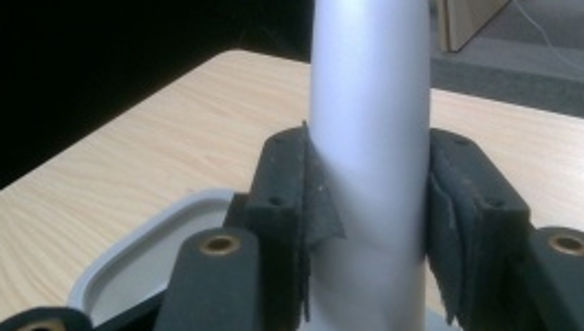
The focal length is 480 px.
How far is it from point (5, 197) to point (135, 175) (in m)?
0.132

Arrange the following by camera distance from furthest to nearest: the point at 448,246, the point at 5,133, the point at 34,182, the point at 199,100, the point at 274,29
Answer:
1. the point at 274,29
2. the point at 5,133
3. the point at 199,100
4. the point at 34,182
5. the point at 448,246

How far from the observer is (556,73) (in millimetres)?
1499

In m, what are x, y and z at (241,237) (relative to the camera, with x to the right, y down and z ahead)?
(-0.007, 0.010, 0.072)

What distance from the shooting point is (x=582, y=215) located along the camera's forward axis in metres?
0.286

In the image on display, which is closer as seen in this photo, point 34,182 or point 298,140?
point 298,140

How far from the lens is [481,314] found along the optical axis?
7.6 cm

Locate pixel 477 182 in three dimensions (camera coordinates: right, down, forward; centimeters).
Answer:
(3.1, 0.3, 7.8)

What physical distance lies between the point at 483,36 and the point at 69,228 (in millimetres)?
1750

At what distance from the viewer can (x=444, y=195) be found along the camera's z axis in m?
0.084

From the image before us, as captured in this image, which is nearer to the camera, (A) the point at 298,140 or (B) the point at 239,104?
(A) the point at 298,140

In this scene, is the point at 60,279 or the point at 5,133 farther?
the point at 5,133

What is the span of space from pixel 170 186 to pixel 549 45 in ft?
5.425

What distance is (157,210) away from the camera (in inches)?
15.45

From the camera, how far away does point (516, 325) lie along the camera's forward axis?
0.072 m

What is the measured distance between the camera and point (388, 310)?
8.9 cm

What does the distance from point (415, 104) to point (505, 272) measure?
3.3 centimetres

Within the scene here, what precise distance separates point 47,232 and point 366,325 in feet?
1.247

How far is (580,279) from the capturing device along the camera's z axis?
0.198 feet

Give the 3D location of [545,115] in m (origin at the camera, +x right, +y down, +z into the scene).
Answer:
(0.200, -0.039, 0.364)

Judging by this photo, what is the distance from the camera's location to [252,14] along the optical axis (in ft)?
3.620

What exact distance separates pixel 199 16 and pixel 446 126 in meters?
0.731

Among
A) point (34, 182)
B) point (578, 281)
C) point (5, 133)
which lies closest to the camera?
point (578, 281)
